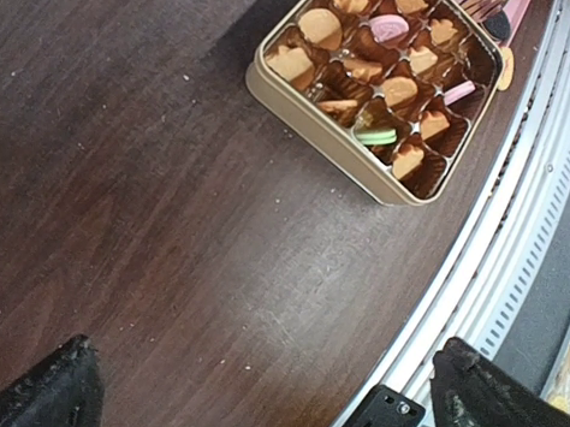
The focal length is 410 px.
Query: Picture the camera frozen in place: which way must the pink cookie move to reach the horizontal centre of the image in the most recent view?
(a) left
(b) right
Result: (a) left
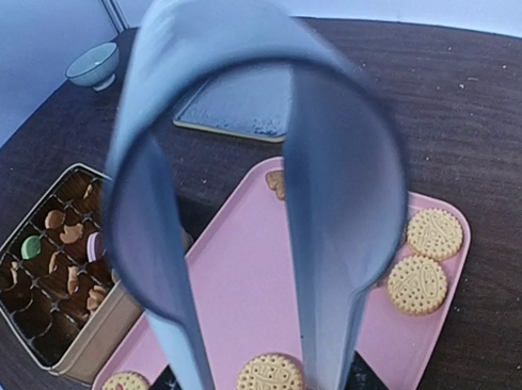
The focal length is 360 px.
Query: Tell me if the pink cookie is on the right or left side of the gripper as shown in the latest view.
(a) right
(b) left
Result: (b) left
